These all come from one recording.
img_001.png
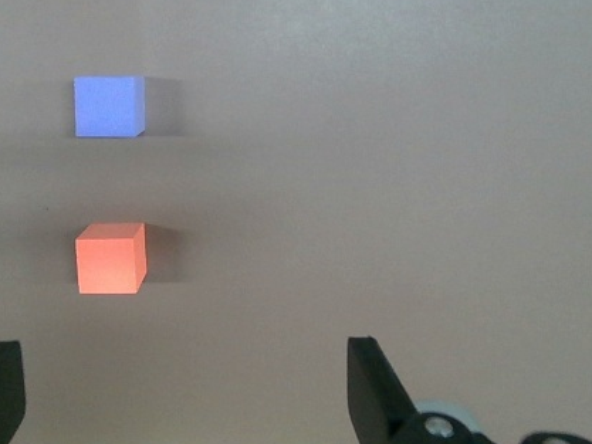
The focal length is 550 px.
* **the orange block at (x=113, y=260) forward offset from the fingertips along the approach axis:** 0.40 m
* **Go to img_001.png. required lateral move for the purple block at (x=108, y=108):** Left
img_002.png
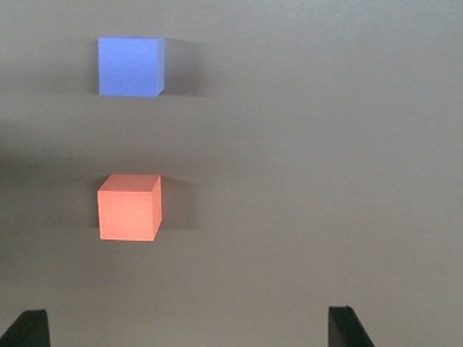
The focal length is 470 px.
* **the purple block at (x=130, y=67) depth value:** 0.49 m
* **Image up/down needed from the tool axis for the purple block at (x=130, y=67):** Up
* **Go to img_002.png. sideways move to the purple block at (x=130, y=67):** 0.08 m left
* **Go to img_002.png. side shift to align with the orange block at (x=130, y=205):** 0.09 m left
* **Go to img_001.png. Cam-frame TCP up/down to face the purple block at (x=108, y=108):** Up
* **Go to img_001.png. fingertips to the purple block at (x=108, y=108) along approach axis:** 0.39 m
